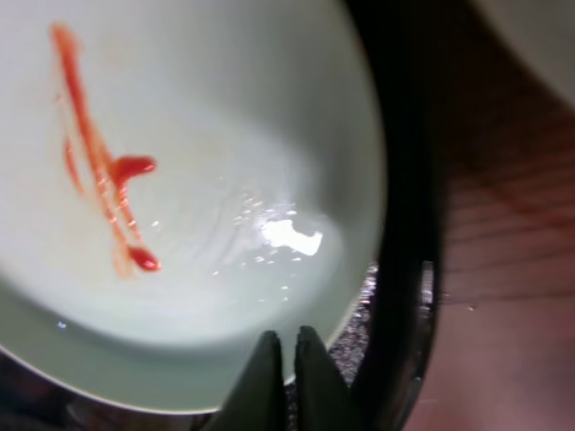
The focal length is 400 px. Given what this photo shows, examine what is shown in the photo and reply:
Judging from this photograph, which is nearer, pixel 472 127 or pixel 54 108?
pixel 472 127

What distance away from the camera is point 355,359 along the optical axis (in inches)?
5.62

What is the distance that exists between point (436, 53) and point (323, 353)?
0.079 meters

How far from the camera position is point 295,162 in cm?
12.3

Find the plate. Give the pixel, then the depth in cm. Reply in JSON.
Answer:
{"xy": [134, 241], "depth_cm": 14.5}

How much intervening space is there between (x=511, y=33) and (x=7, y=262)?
7.50 inches

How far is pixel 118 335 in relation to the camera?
16.4 cm

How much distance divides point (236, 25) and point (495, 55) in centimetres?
6.8

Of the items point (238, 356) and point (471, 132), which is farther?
point (238, 356)

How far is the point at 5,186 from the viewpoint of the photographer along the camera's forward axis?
0.487ft

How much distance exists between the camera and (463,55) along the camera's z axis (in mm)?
101

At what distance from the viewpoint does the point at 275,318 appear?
0.469ft

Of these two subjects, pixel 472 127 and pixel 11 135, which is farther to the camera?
pixel 11 135

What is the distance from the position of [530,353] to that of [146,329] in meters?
0.139

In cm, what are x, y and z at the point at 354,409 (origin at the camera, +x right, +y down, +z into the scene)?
(1.0, 2.9, 6.0)

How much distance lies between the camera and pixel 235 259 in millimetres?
139

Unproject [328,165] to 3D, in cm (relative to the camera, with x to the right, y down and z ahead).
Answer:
(1.2, -1.5, 12.0)

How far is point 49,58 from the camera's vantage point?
0.125 meters
